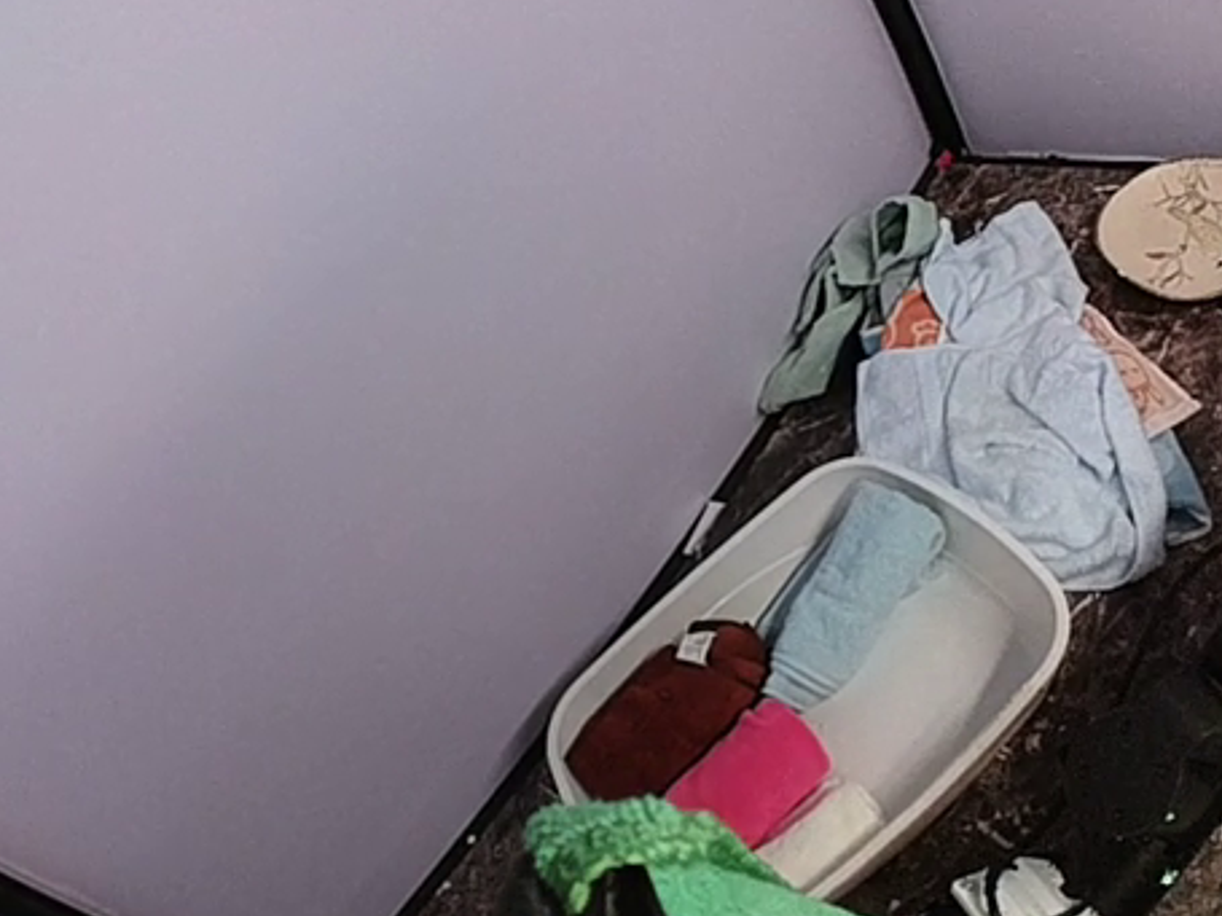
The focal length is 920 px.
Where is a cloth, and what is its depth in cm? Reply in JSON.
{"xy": [882, 546], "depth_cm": 63.2}
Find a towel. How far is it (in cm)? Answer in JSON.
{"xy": [769, 766], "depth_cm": 57.8}
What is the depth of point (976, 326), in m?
0.762
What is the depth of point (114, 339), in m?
0.544
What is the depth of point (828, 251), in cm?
95.0
